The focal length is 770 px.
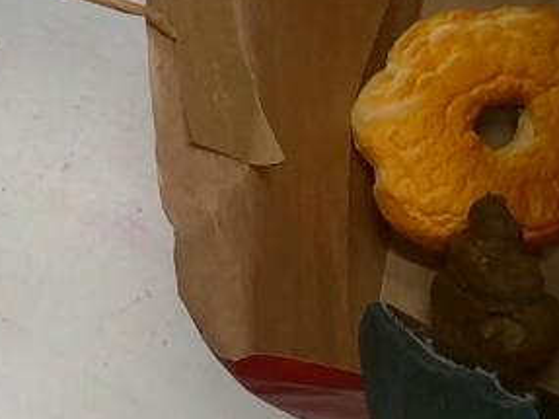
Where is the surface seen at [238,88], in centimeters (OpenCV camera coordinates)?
(-1.4, -4.0, 25.5)

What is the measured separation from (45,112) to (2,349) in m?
0.171

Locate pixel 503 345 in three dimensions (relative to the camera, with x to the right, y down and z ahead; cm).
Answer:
(10.6, 6.5, 38.0)

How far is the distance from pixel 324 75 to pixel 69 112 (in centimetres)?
21.9

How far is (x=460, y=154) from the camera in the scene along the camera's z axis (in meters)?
0.422

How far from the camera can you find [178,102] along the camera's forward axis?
22.5 centimetres

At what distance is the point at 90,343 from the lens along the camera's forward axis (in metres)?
0.476

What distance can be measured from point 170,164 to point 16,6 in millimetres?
414

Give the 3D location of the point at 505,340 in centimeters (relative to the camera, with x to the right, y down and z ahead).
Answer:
(10.6, 6.3, 37.9)

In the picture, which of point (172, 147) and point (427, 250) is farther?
point (427, 250)

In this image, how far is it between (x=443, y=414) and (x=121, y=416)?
0.384 m

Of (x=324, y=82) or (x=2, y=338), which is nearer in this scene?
(x=324, y=82)

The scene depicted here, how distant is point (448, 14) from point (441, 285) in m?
0.154

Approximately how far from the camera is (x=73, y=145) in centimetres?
52.1

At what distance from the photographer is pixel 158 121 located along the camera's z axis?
0.220m

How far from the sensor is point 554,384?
419 mm

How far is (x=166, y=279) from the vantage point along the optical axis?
0.479 metres

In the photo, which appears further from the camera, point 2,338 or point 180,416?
point 2,338

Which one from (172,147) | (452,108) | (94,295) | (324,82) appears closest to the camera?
(172,147)

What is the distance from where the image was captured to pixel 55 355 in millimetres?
479

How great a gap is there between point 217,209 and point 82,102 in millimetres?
341

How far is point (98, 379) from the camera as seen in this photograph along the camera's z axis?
1.538 feet

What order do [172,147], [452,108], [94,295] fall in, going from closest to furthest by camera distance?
[172,147]
[452,108]
[94,295]
